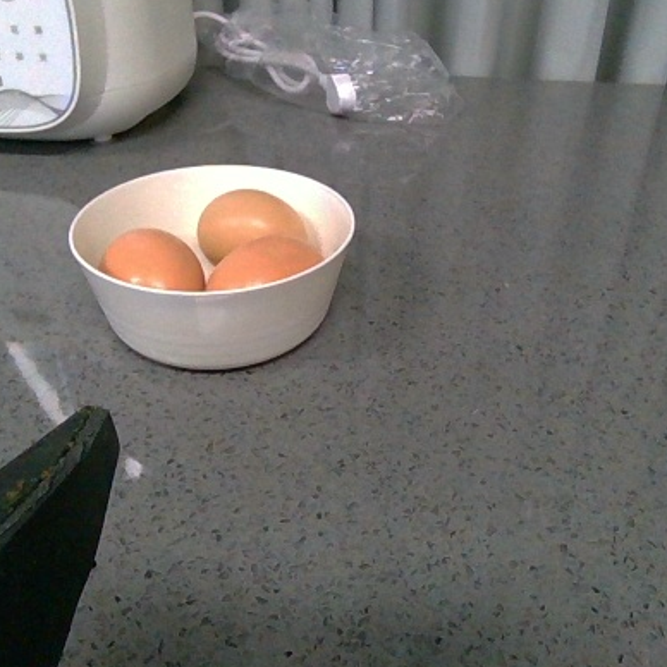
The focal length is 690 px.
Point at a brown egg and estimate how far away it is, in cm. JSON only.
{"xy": [150, 258], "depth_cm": 27.2}
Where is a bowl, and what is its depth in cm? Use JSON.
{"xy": [234, 327], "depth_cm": 25.6}
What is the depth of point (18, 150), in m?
0.486
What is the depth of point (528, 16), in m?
0.690
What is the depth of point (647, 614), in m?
0.192
